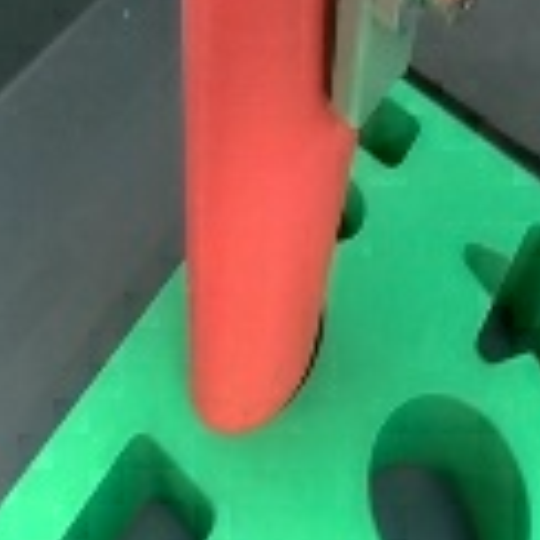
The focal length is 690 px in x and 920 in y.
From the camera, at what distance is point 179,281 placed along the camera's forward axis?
0.260 meters

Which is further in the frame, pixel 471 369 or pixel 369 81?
pixel 471 369

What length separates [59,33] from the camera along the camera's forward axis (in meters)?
0.374

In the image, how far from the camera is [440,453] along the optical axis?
278 millimetres

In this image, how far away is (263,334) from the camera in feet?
0.631

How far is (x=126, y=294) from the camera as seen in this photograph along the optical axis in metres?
0.313

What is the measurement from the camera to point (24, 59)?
1.186 feet

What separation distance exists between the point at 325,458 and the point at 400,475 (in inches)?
2.42

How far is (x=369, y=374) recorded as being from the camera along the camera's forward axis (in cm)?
25.3

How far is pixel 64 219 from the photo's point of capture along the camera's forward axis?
0.327 meters

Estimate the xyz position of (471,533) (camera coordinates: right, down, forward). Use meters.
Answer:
(0.078, 0.076, 0.281)

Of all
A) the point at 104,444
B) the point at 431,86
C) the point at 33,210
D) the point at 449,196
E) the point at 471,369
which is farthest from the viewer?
the point at 431,86

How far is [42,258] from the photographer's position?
317 mm

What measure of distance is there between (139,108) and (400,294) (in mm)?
165

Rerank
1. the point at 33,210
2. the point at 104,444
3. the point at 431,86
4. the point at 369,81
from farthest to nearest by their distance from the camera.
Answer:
1. the point at 431,86
2. the point at 33,210
3. the point at 104,444
4. the point at 369,81

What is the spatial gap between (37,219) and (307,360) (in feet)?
0.521

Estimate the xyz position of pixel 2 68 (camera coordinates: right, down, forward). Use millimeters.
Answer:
(-141, -79, 352)

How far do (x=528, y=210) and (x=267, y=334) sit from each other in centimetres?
14.6

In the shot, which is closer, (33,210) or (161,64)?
(33,210)

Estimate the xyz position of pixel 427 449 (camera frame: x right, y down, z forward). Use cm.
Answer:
(6.1, 5.2, 27.9)

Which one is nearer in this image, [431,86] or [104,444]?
[104,444]

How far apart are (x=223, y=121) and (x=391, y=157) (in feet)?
0.657

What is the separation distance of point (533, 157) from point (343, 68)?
0.266 meters
